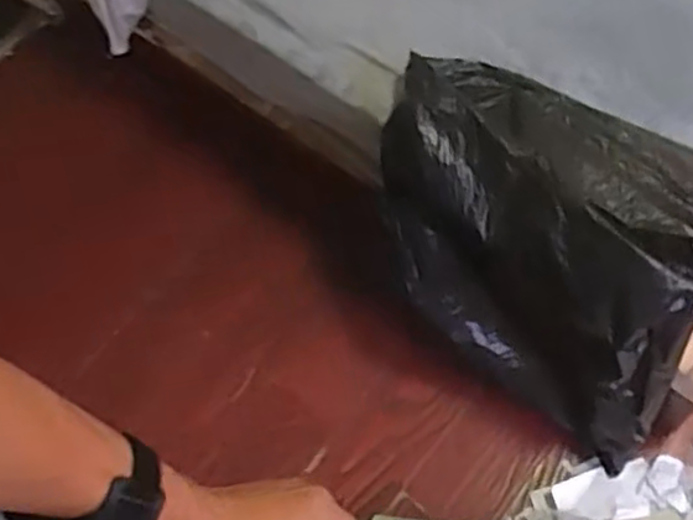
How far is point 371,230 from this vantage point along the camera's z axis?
146.2cm

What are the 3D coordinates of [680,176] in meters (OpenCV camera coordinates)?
(0.441, -0.110, 1.032)

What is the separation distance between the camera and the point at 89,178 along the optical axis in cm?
182.5

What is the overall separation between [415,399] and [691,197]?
1.961ft

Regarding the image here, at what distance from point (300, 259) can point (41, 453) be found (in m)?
1.099

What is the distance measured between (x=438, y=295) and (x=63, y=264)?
0.908 meters

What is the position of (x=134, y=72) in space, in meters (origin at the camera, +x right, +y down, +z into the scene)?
(-0.485, -0.429, 1.858)

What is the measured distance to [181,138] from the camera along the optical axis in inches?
71.67

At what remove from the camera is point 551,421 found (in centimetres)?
132.2

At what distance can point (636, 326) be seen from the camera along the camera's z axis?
96.2 cm

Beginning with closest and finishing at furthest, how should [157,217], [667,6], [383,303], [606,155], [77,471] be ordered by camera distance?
[77,471], [606,155], [667,6], [383,303], [157,217]

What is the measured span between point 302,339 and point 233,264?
223mm

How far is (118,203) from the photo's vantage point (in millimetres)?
1791

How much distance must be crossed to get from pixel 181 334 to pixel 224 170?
0.426 m

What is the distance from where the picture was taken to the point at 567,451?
1.311m

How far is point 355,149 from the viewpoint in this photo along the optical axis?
130.3 centimetres

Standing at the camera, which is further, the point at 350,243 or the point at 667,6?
the point at 350,243

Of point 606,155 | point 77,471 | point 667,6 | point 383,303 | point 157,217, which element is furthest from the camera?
point 157,217

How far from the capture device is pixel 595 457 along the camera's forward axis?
1288 mm

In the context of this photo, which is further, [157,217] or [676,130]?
[157,217]

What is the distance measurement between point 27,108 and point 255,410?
0.932 m

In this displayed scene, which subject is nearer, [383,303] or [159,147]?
[383,303]

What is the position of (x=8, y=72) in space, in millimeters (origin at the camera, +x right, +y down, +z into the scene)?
(-770, -427, 1866)
